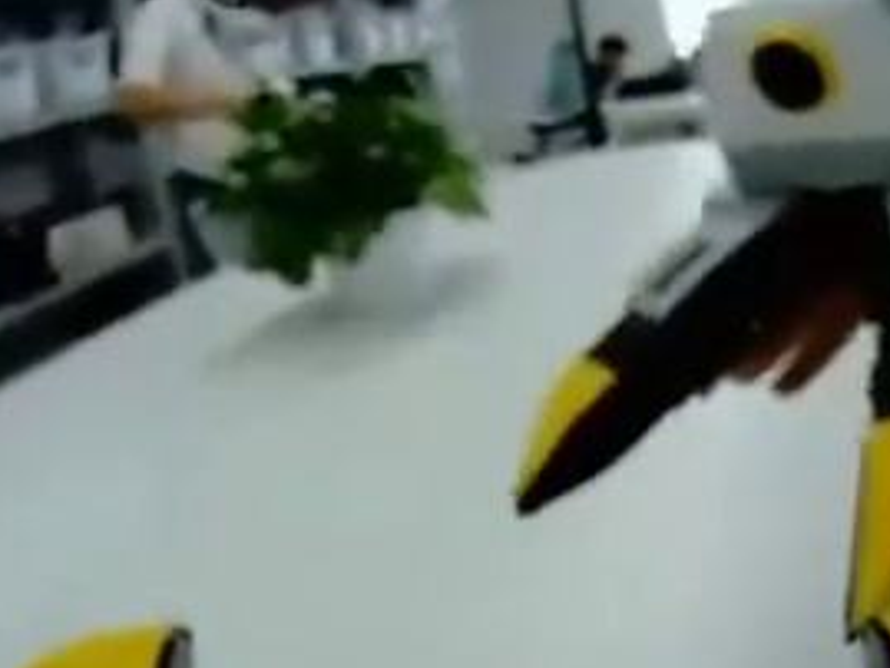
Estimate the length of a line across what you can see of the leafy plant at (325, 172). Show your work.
Real span: about 30.3 cm
Endpoints: (219, 214), (445, 127)
Span in the image = sqrt((445 - 219)^2 + (214 - 127)^2) = 242 px
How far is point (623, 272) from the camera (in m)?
0.88
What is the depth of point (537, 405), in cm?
59.1
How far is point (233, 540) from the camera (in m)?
0.47
